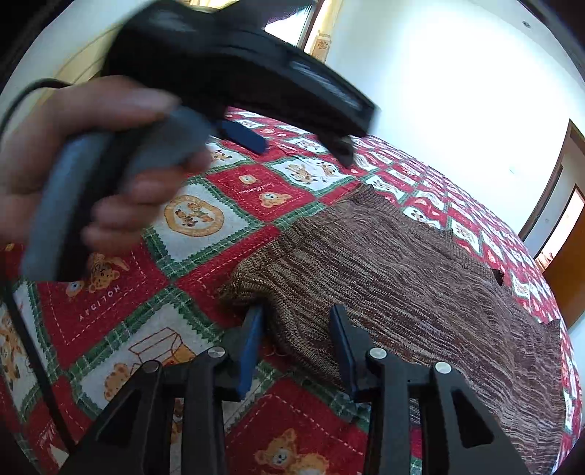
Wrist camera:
camera range to the brown knitted garment at (402, 278) (inches): 6.4
measured depth of pixel (388, 155) (inches): 28.5
pixel (209, 223) distance from viewpoint (inches): 6.7
pixel (209, 223) to pixel (376, 200) straight line (inches): 7.9
range to pixel (423, 362) (inches): 4.4
